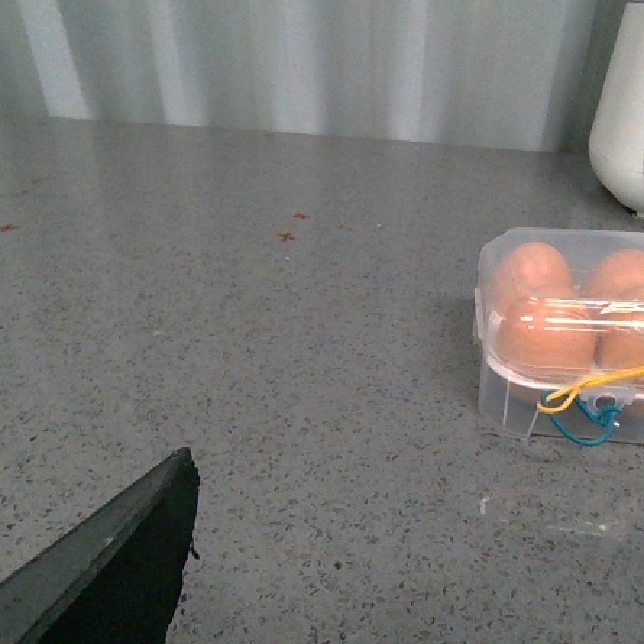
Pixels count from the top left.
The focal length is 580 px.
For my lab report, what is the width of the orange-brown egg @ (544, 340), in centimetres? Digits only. 4.0
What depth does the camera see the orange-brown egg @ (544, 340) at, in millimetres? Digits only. 233
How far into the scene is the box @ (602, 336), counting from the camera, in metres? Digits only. 0.233
